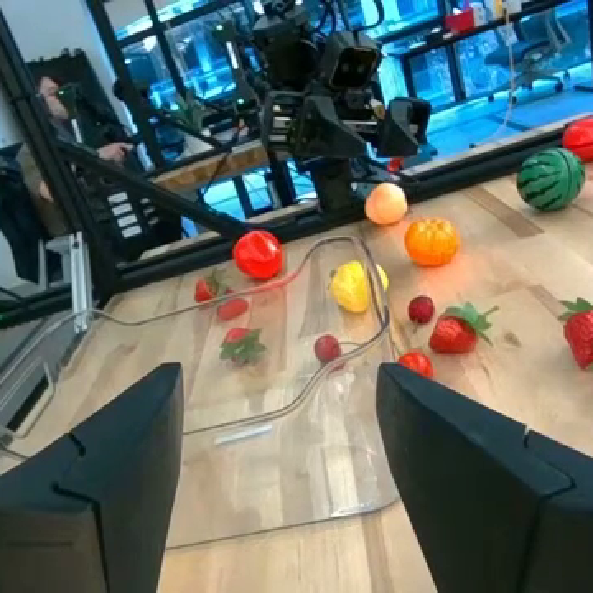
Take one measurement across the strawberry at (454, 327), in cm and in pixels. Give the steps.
Physical size ≈ 4.2 cm
Edge pixels: (435, 327), (490, 327)
Apparent size = 490 − 435 = 55 px
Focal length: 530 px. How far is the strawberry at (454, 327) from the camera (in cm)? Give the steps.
Depth = focal length × physical size ÷ apparent size = 530 × 4.2 ÷ 55 = 40.5 cm
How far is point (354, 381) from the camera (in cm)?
40.6
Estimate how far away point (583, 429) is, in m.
0.293
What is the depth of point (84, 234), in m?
0.737
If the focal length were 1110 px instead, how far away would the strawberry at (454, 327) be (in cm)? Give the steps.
Depth = focal length × physical size ÷ apparent size = 1110 × 4.2 ÷ 55 = 84.8 cm
